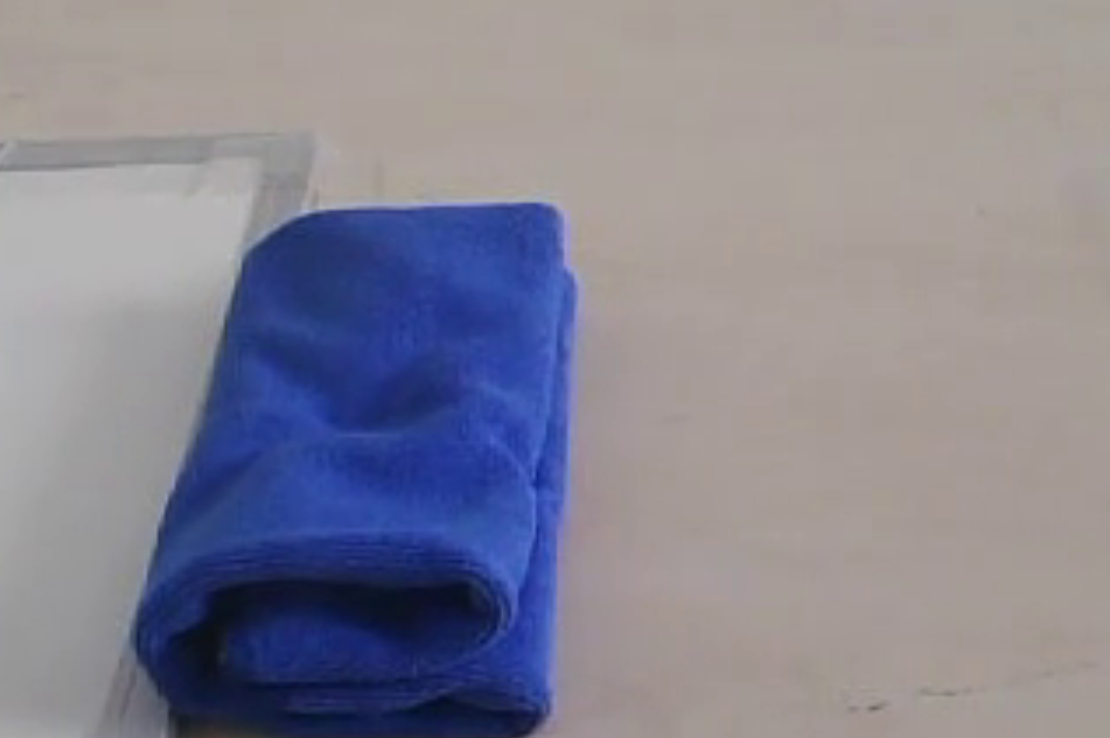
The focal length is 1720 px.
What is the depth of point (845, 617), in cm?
35.7
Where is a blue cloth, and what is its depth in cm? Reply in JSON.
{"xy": [351, 578], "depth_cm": 32.9}
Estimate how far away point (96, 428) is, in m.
0.431
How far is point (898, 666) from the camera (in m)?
0.345
